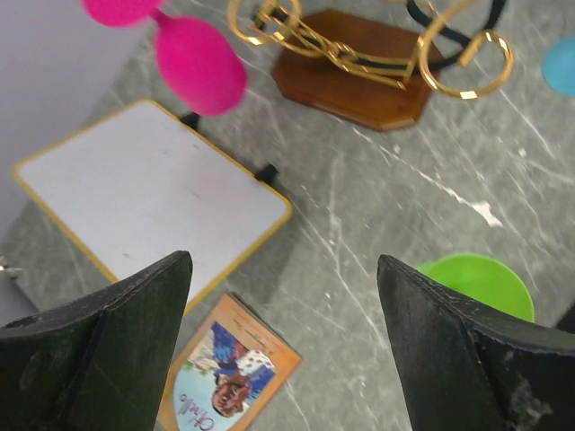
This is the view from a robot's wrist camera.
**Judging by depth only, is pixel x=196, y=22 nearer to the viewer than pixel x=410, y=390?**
no

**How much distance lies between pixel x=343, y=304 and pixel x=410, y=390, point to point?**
0.336 meters

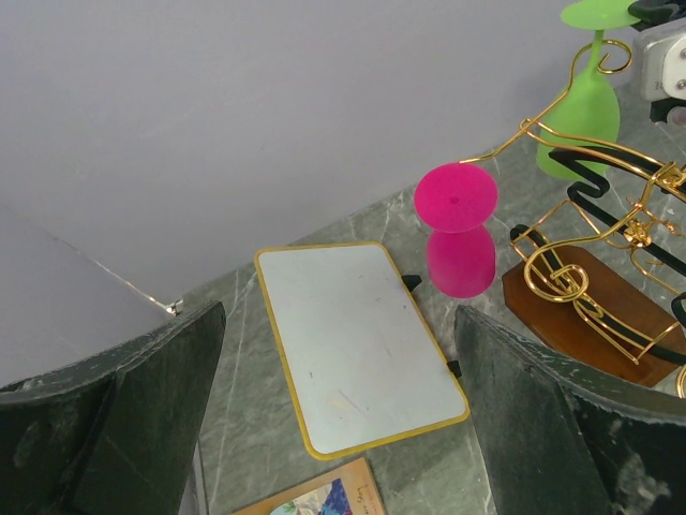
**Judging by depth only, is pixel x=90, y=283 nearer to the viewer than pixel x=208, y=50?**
no

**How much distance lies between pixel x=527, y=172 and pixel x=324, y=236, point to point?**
0.363 meters

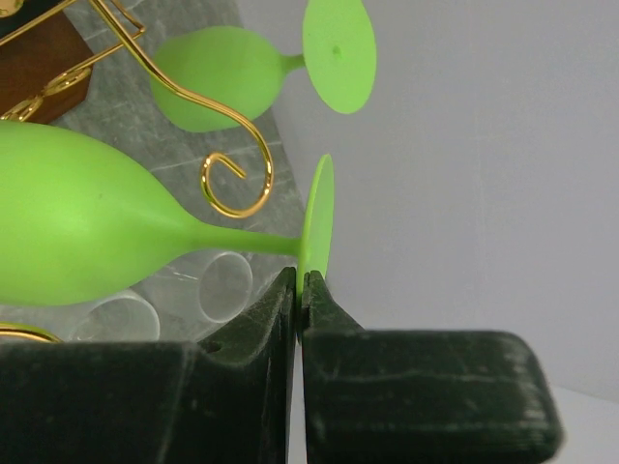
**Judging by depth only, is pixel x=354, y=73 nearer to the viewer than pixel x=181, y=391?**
no

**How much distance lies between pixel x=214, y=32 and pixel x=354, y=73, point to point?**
0.116 meters

